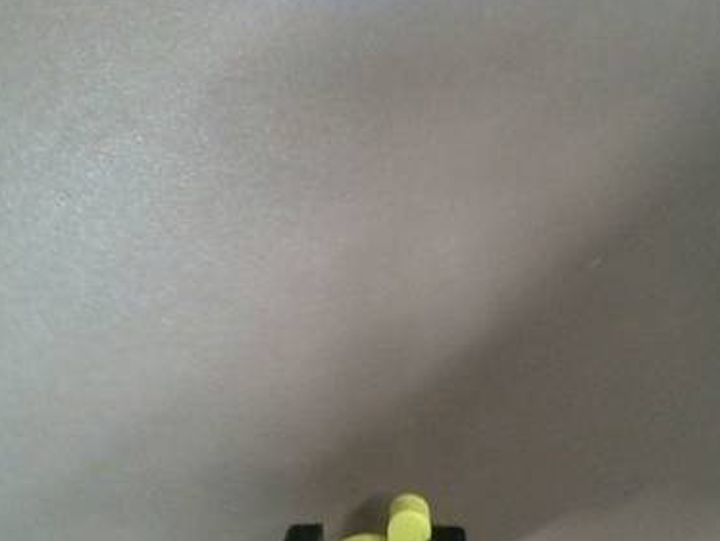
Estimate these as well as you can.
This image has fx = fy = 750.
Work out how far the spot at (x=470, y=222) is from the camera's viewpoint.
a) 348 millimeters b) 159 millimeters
b)
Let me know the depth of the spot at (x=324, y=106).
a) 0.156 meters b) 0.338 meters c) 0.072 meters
a)
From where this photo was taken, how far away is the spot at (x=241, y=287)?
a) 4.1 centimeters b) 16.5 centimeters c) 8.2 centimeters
b)
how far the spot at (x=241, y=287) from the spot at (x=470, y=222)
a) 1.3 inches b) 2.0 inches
b)
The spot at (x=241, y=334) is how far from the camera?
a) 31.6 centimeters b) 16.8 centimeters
b)
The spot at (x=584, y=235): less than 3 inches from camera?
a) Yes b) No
b)
